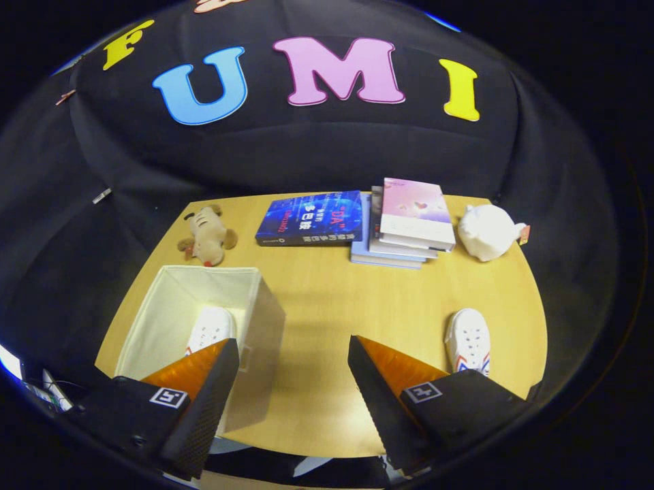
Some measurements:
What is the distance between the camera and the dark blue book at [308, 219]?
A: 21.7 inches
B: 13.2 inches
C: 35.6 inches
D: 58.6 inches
A
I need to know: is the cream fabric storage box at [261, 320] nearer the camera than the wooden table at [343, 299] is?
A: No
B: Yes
B
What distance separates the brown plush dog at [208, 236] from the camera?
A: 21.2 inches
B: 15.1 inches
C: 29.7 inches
A
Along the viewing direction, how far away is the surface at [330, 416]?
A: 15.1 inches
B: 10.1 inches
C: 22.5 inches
B
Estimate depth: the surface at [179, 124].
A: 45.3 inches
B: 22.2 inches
B
